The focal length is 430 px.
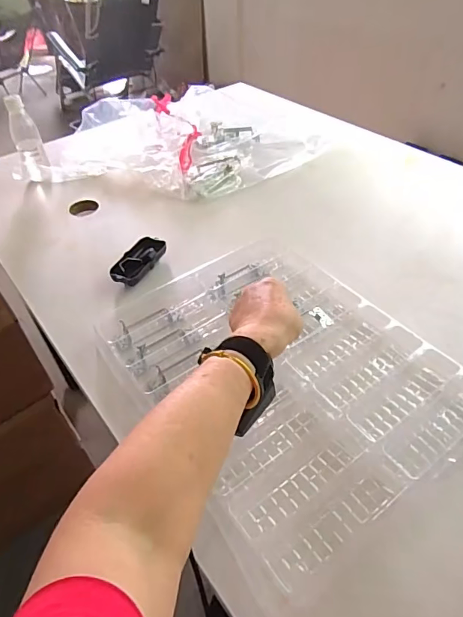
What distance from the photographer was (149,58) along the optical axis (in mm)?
2311

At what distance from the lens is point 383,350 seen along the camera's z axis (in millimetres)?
578

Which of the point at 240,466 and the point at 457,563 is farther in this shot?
the point at 240,466

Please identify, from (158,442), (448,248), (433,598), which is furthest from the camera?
(448,248)

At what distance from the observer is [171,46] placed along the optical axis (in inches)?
95.80

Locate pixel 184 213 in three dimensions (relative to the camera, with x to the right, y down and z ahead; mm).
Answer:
(-92, -188, 844)

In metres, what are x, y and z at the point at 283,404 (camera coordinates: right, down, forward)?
(0.064, 0.118, 0.526)

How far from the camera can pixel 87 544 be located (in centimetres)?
25.2

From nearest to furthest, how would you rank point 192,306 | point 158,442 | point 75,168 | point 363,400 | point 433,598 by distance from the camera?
point 158,442
point 433,598
point 363,400
point 192,306
point 75,168

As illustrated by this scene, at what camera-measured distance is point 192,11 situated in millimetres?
2326

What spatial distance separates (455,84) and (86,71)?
1.82 m

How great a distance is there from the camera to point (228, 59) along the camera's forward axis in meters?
2.40

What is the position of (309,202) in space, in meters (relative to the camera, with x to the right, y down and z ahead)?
(0.161, -0.219, 0.883)

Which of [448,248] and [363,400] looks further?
[448,248]

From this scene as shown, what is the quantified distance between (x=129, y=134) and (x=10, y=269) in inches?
18.78

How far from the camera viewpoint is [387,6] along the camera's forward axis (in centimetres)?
160.8

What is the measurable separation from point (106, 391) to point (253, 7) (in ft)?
6.74

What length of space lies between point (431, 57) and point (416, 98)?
0.477ft

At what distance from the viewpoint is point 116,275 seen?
0.68m

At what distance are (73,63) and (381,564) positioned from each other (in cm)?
269.3

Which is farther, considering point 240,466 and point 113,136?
point 113,136

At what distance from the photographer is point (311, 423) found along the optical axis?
0.51m

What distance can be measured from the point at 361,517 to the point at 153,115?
956mm
